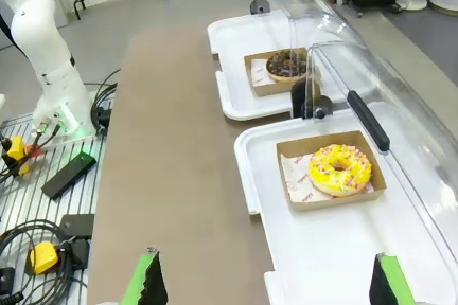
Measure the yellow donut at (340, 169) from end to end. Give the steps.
True span ≈ 9.2 cm
Opposite edges: (310, 170), (371, 170)
Apparent span = 371 − 310 = 61 px
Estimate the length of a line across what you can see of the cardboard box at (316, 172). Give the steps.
True span ≈ 14.9 cm
Opposite edges: (281, 178), (376, 163)
Apparent span = √((376 − 281)² + (178 − 163)²) = 96 px
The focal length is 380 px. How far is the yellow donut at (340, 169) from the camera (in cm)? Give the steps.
Distance from the camera = focal length × true span ÷ apparent span = 380 × 9.2 ÷ 61 = 57.3 cm
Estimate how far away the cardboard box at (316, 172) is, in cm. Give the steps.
Distance from the camera = focal length × true span ÷ apparent span = 380 × 14.9 ÷ 96 = 59.0 cm
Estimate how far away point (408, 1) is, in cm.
293.6
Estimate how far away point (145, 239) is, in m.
0.558
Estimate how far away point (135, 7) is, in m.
3.715
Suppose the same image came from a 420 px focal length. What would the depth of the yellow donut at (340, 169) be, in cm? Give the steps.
Distance from the camera = focal length × true span ÷ apparent span = 420 × 9.2 ÷ 61 = 63.3 cm
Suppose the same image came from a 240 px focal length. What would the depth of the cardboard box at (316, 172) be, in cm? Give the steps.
Distance from the camera = focal length × true span ÷ apparent span = 240 × 14.9 ÷ 96 = 37.2 cm
